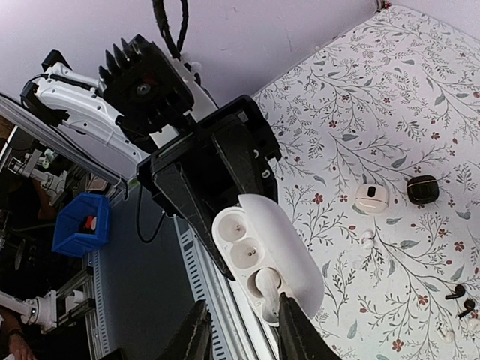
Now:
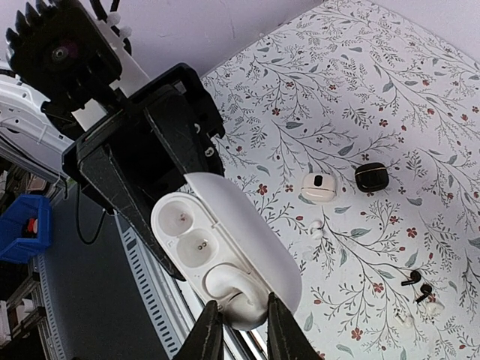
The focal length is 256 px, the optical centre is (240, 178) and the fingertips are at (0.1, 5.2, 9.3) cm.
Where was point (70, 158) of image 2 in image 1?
[145, 170]
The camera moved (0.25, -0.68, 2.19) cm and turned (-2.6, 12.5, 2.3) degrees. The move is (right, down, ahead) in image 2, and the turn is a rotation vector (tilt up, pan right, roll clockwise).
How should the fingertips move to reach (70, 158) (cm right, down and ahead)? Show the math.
Same point in image 1: (145, 170)
Lens distortion: too large to triangulate
Depth by eye ~ 13.2 cm
Right of the camera ~ -10.3 cm
Down from the camera ~ -1.2 cm
From the fingertips = (right, down, depth) - fingertips = (-10.3, -1.2, 13.2) - (0.1, 5.2, 9.3) = (-10.4, -6.4, 3.9) cm
Between the fingers? no
